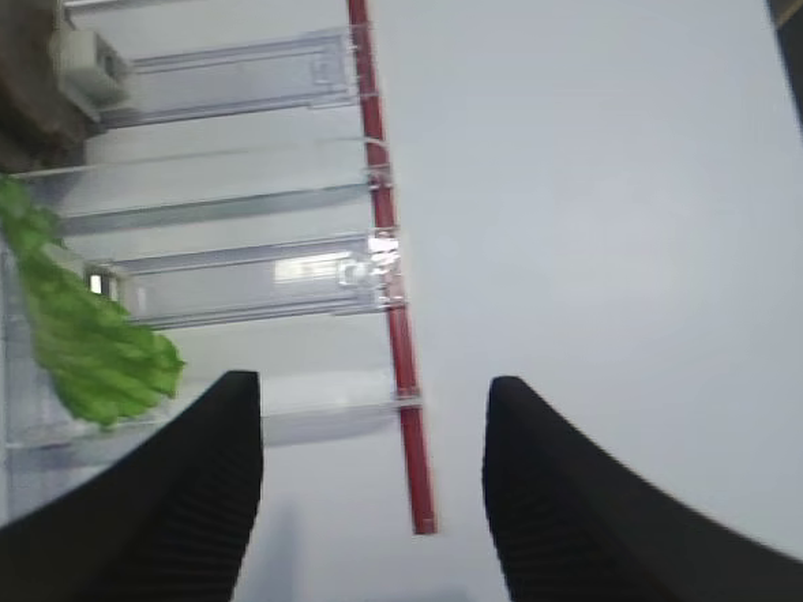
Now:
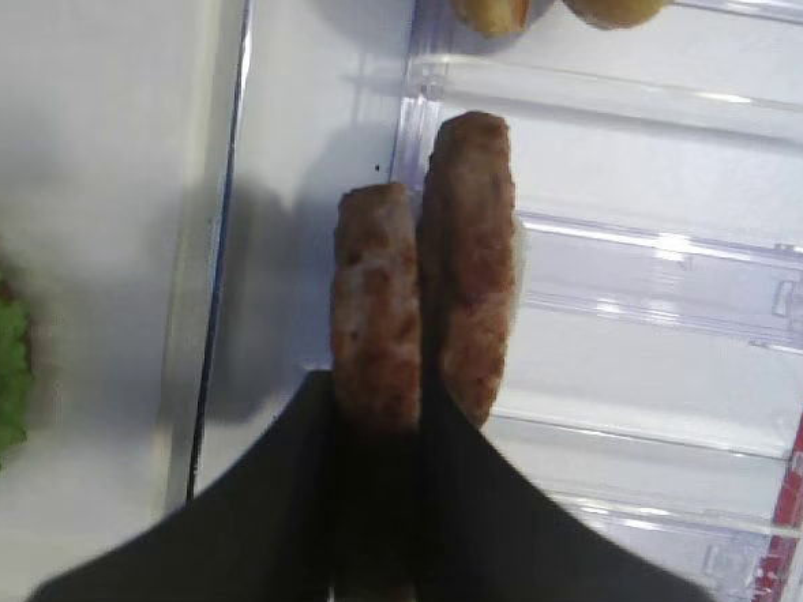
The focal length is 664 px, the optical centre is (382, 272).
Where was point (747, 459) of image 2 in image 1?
[345, 192]
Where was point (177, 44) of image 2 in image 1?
out of view
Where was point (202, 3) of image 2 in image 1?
out of view
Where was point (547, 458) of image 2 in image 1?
[196, 231]
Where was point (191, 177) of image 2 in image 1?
out of view
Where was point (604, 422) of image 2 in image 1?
[232, 193]
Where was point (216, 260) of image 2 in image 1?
out of view
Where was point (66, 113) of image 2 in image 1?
out of view
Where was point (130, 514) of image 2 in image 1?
out of view
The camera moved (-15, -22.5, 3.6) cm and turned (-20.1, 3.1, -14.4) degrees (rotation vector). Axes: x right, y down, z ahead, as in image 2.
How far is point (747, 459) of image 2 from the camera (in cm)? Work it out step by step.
In image 1: (345, 192)
Lens distortion: small
Without the rotation = (345, 192) rotated by (20.1, -3.1, 14.4) degrees = (358, -77)
Shift in y = -77 - 459 = -536 px
Pixels from centre = -77 - 272 = -349 px
Depth = (focal length * move down - pixels from centre * move ahead) / shift = (664 * (-22.5) - (-349) * 3.6) / (-536) = (-14940 - (-1256.4)) / (-536) = -13683.6 / (-536) = 25.5 cm
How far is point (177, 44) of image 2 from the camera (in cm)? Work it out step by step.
In image 1: out of view, so can't triangulate
Depth: about 22.7 cm
